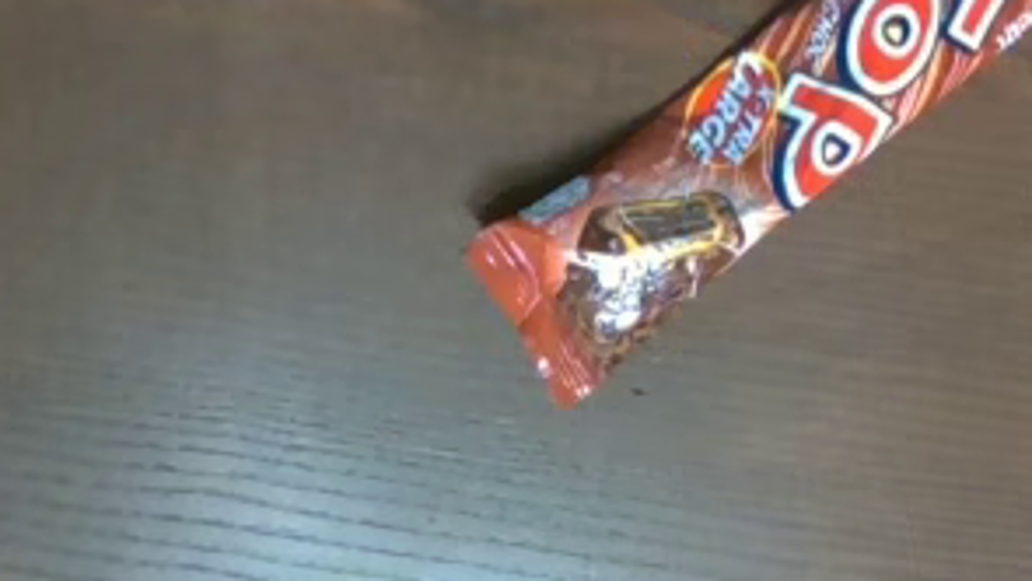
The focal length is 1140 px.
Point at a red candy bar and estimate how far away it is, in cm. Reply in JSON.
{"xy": [620, 243], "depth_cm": 28.2}
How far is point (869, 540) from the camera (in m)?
0.326
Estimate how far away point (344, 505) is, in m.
0.310
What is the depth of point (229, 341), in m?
0.300
